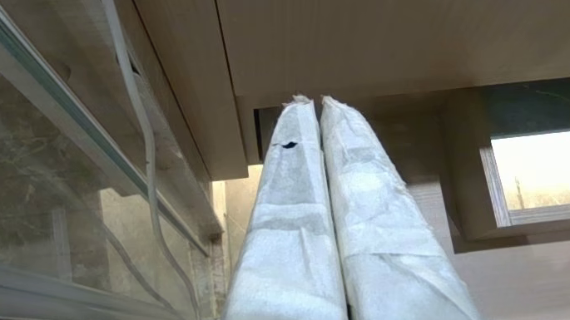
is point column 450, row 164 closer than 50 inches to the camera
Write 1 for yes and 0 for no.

1

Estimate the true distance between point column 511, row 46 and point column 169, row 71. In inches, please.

Just about 13.1 inches.

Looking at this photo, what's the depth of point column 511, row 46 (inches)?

About 20.7 inches from the camera.

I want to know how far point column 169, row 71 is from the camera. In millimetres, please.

It's about 488 millimetres away.

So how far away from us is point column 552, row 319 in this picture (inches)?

Its depth is about 28.2 inches.

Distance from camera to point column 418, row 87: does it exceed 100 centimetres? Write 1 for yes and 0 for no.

0

